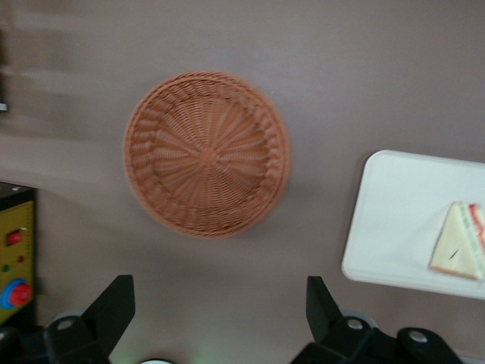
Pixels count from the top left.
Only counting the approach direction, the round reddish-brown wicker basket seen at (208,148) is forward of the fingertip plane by 0.403 meters.
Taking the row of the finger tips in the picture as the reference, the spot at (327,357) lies below it.
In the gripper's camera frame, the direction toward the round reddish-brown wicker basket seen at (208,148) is up.
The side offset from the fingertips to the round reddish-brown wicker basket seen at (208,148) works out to 0.054 meters to the left.
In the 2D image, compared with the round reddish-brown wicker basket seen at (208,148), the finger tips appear lower.
